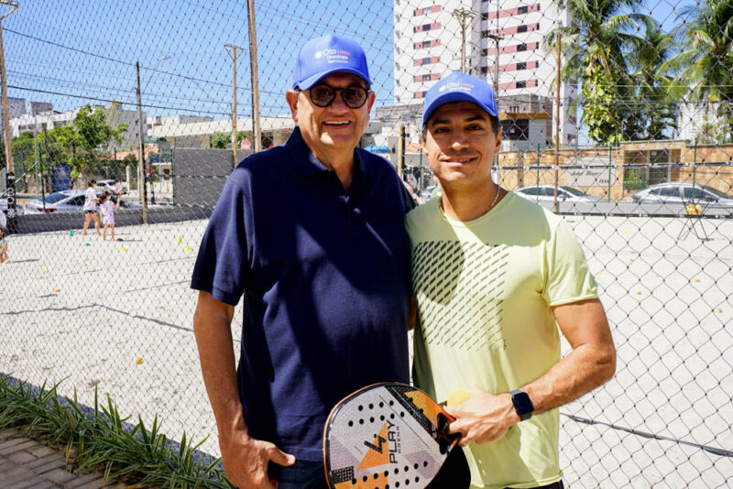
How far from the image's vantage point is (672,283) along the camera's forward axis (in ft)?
30.0

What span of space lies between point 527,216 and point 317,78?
0.77m

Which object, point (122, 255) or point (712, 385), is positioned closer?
point (712, 385)

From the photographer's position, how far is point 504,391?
1.65m

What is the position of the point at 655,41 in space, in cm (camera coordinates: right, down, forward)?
(141, -99, 278)

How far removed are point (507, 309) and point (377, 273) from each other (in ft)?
1.31

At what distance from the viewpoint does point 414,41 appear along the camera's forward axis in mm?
3035

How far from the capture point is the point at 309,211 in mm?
1720

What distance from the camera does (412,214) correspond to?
193cm

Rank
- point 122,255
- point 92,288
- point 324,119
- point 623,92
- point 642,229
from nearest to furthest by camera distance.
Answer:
point 324,119
point 623,92
point 92,288
point 122,255
point 642,229

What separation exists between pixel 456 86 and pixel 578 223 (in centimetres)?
1674

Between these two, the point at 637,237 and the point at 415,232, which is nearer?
the point at 415,232

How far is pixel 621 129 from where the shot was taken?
320 centimetres

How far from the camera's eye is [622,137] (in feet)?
10.8

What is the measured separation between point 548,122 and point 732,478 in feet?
13.2

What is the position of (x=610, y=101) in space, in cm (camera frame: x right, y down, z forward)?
(148, -87, 345)

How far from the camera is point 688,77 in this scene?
444 centimetres

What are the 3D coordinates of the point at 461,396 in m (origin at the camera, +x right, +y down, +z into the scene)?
(0.26, 0.42, 1.55)

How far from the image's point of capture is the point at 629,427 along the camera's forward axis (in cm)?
392

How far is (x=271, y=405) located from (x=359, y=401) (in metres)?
0.35

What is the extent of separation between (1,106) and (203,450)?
554 inches

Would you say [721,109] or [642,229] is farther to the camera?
[642,229]

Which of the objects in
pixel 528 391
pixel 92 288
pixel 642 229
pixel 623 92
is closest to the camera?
pixel 528 391
